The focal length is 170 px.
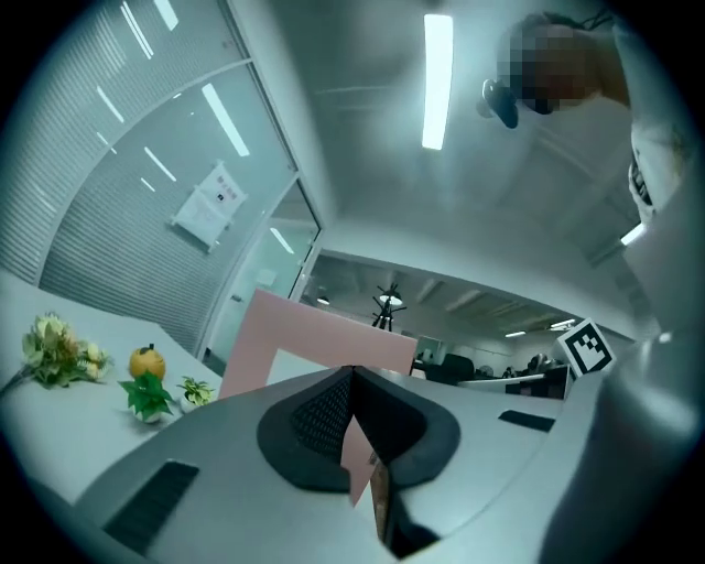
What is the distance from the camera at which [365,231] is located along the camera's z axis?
2354 mm

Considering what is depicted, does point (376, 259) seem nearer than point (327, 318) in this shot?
No

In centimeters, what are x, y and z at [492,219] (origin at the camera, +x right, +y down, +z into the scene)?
(220.1, -100.9, 201.2)

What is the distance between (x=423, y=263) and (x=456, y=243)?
1.958 ft

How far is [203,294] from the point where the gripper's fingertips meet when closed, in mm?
1321

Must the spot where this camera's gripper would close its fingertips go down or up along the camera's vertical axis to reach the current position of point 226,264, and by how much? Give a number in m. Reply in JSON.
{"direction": "up", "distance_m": 0.202}

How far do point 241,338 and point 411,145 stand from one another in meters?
2.432

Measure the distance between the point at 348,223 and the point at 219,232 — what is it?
6.022ft

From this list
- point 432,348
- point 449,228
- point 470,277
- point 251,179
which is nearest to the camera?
point 251,179

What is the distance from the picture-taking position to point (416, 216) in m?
2.275

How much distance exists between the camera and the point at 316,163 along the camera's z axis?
1675 mm

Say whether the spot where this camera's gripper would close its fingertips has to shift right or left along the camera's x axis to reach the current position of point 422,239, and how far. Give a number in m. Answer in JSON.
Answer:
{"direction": "right", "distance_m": 0.982}

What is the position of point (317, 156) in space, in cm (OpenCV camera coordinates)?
(-38.6, -150.1, 164.6)

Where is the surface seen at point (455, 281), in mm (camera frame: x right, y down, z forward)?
(1381, -43, 1981)

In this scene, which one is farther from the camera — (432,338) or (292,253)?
(432,338)

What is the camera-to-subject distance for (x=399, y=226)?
2279 mm

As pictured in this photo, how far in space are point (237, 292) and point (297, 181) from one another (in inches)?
66.60

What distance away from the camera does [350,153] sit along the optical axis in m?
1.914

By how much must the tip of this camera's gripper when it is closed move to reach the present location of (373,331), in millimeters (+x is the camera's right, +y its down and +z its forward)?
(31, 24, 160)

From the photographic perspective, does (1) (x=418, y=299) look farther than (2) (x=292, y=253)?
Yes

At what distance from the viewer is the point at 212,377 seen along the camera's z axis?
0.416 meters

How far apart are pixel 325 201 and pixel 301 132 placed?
93.5cm

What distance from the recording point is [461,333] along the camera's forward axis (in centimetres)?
413.4

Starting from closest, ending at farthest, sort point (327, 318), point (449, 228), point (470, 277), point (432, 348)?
point (327, 318) < point (470, 277) < point (449, 228) < point (432, 348)

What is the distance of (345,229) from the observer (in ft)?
7.936

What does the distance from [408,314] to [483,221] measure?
10.102ft

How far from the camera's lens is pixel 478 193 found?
1850mm
